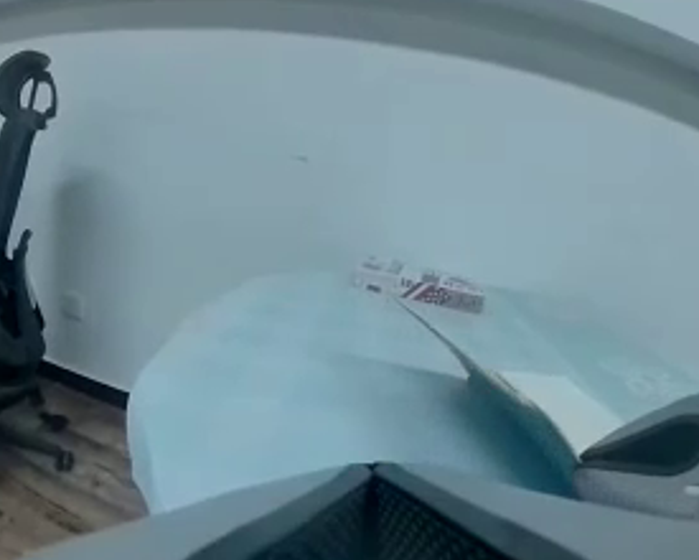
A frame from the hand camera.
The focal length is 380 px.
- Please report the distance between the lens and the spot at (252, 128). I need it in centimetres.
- 105.6 cm
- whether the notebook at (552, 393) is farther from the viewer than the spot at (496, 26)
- no
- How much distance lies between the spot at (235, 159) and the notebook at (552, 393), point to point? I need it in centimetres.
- 100.6 cm
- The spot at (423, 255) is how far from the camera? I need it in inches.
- 41.3 in
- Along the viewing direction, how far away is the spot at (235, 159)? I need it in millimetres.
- 1080 mm
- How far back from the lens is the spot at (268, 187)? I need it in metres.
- 1.081 m
